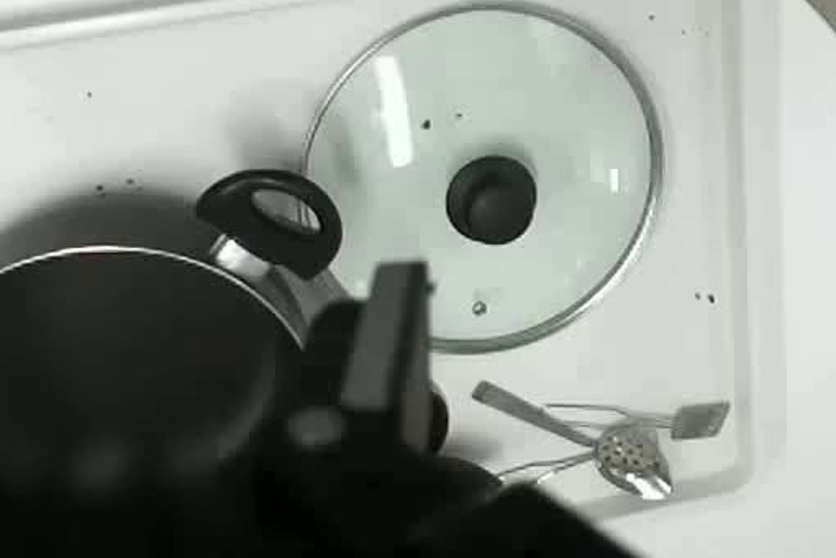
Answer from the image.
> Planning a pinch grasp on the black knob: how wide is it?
About 5.9 cm
